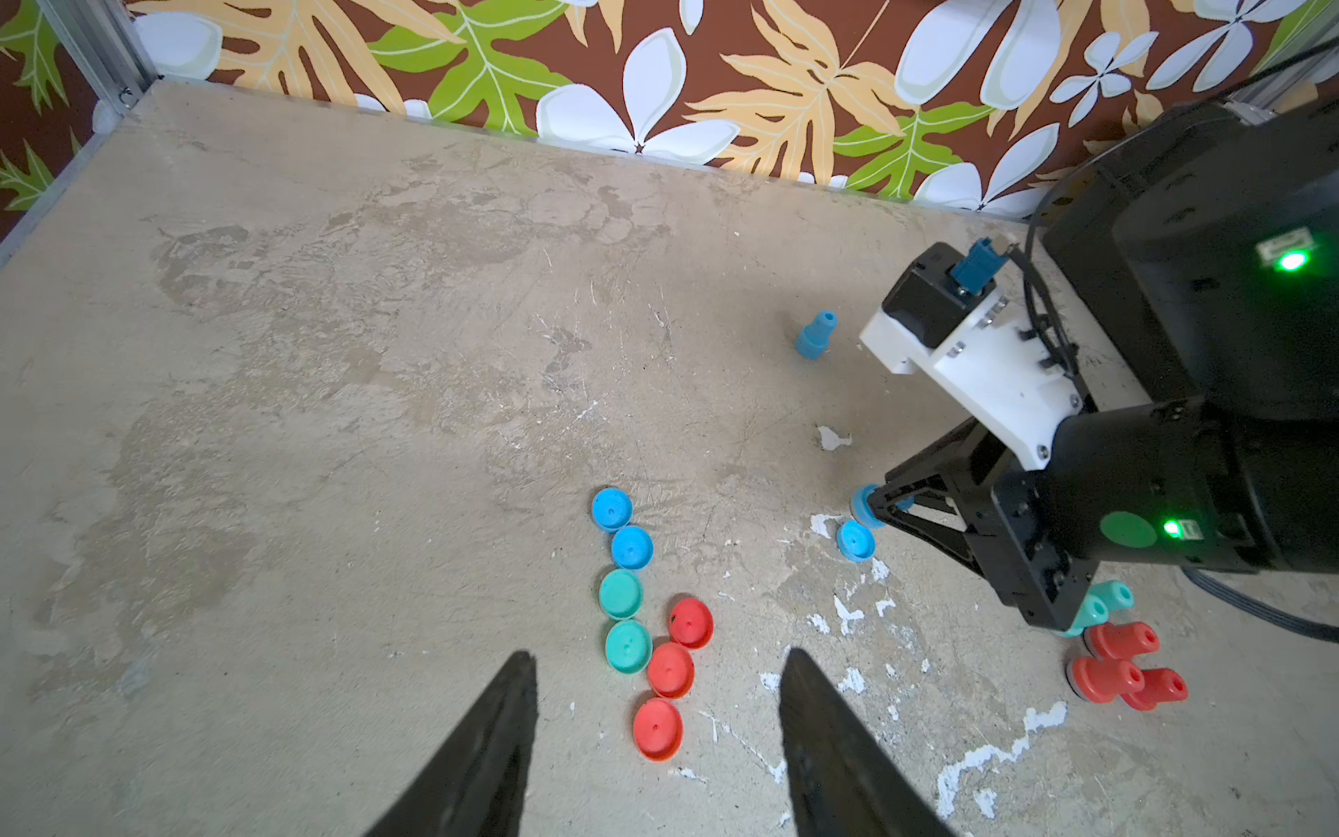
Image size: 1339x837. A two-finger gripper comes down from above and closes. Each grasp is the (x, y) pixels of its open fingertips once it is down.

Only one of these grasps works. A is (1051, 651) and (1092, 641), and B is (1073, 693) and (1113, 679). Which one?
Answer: B

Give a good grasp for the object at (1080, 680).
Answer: [[1062, 638], [1122, 723]]

